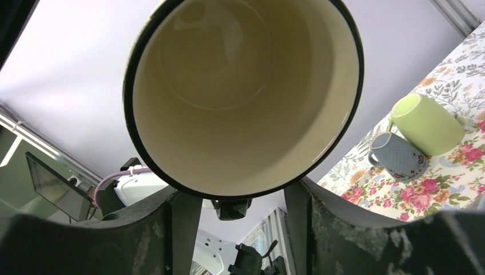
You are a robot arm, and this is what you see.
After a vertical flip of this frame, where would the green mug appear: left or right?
Right.
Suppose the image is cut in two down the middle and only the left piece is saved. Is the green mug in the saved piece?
No.
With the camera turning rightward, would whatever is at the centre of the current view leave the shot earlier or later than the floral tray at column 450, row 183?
Earlier.
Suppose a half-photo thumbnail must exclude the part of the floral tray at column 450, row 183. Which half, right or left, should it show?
Left.
